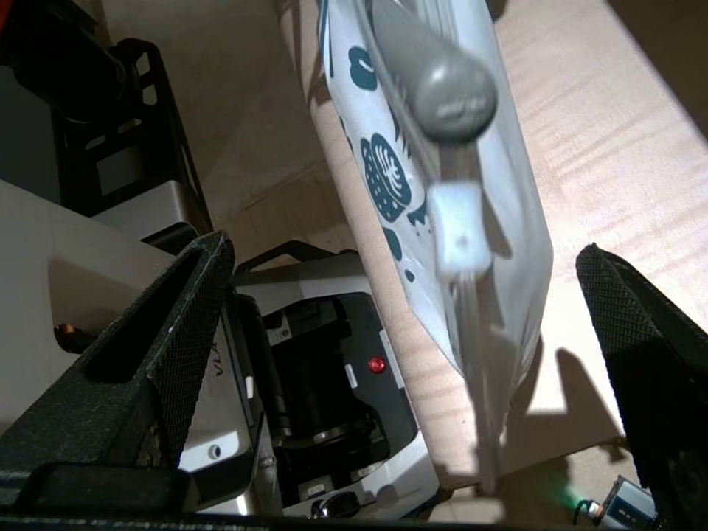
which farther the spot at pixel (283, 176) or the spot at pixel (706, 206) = the spot at pixel (283, 176)
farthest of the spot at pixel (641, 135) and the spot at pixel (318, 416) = the spot at pixel (318, 416)
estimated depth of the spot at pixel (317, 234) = 1.194 m
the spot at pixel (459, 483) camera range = 0.255 m
